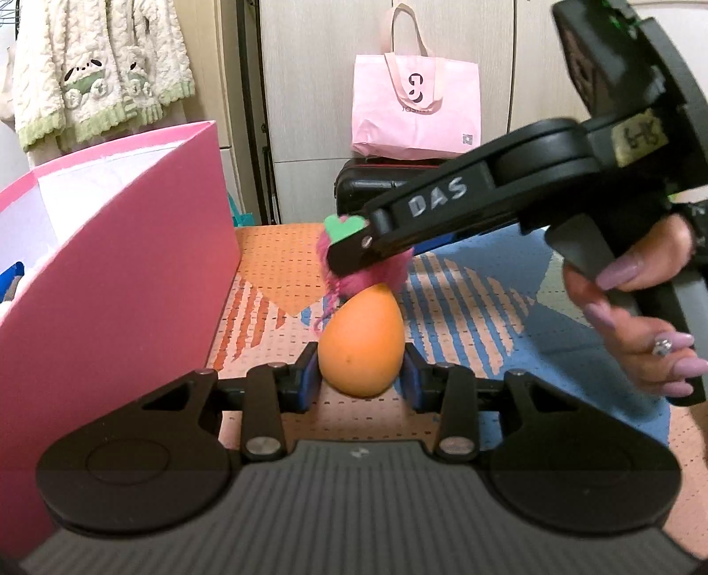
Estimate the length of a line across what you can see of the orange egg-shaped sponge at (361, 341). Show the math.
Actual size ≈ 4.4 cm
Edges: (361, 291), (361, 397)
Size in the image = 397 - 291 = 106 px
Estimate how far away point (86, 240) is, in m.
0.08
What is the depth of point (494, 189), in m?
0.09
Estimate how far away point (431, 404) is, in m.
0.10
